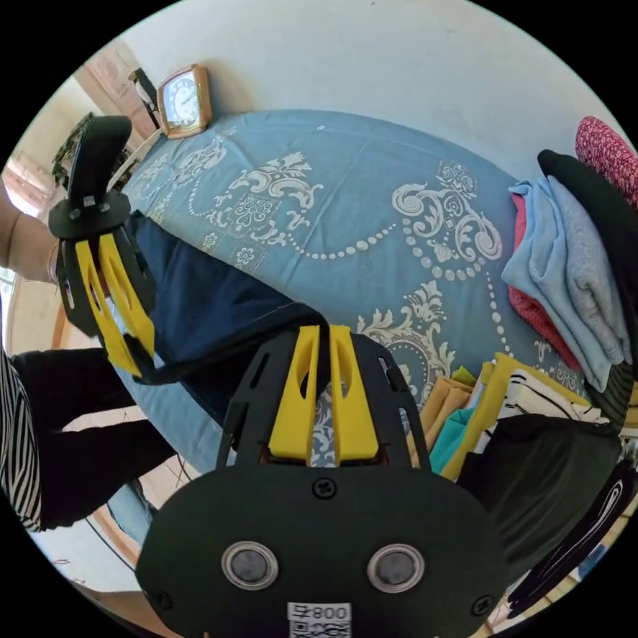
[request] How far from the camera would you say the bed seen at 380,169 is?
[reply] Around 11.3 in.
[request] Can you tell me whether the spot at 500,364 or the spot at 265,411 is closer to the camera?
[reply] Looks like the spot at 265,411.
[request] What's the z-distance of the spot at 367,295 from the camera?
[reply] About 9.4 in.
[request] Camera-to-spot at 355,309 range?
[reply] The spot at 355,309 sits about 9.3 in away.
[request] Calculate the distance from the bed seen at 380,169 to the spot at 355,304.
[reply] It's about 9.9 in.
[request] Find the depth of the spot at 331,160.
[reply] The camera is 12.1 in from the spot at 331,160.
[request] What's the distance between the spot at 500,364 and the spot at 331,160?
[reply] Close to 15.5 in.
